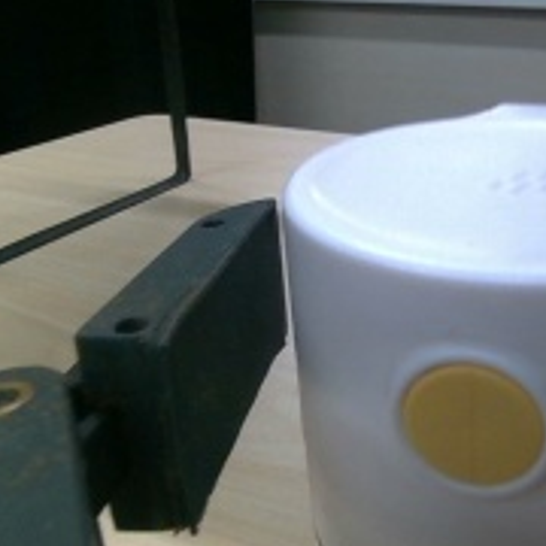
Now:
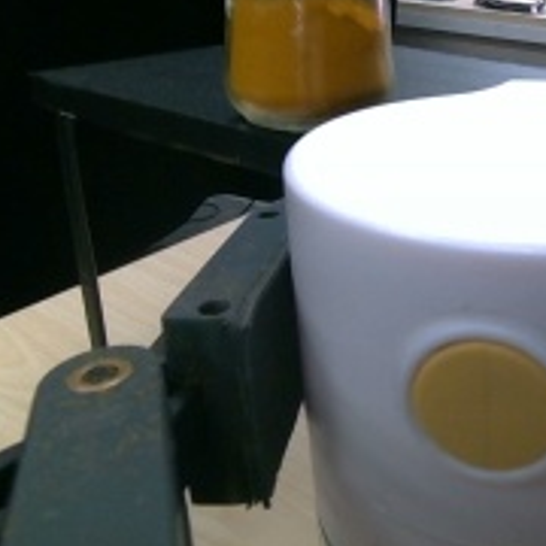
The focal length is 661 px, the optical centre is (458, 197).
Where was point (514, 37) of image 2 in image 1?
[379, 0]
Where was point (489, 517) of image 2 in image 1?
moved
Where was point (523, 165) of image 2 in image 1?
moved
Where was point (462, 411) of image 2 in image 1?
moved
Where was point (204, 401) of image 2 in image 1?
on the gripper
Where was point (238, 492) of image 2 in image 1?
on the gripper
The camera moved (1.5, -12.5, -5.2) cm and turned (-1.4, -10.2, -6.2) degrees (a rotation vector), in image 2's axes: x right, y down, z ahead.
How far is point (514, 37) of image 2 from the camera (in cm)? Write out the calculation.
In image 1: (379, 0)
Lens distortion: small
Corrected for the turn = (379, 0) rotated by (1.4, 10.2, 6.2) degrees = (519, -18)
Shift in y = -18 - 37 = -55 px
Pixels from centre = -18 - 197 = -215 px
Depth = (focal length * move down - pixels from centre * move ahead) / shift = (661 * (-12.5) - (-215) * (-5.2)) / (-55) = (-8262.5 - 1118) / (-55) = -9380.5 / (-55) = 170.6 cm
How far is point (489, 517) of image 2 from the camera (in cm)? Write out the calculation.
In image 1: it moved, so can't triangulate
Depth by eye ≈ 6.6 cm
